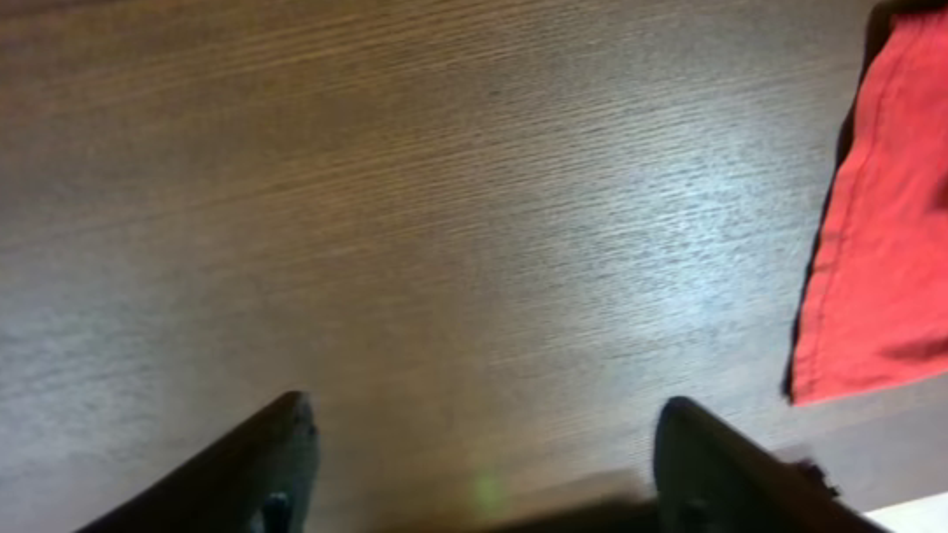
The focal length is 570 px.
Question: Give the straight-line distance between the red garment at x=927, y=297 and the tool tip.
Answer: 0.288 m

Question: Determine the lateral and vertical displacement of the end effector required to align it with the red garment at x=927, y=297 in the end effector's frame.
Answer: right 0.219 m, down 0.082 m

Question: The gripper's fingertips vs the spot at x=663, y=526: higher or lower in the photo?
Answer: higher

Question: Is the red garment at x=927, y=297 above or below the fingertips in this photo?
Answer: above

